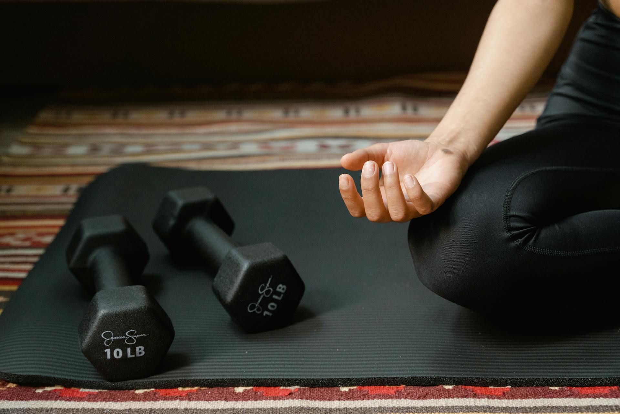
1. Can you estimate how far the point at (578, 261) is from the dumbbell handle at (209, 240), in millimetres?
About 394 mm.
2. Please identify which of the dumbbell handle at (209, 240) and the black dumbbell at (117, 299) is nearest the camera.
The black dumbbell.
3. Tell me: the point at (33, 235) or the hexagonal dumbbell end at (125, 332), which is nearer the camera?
The hexagonal dumbbell end at (125, 332).
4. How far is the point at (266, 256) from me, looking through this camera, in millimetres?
About 856 mm.
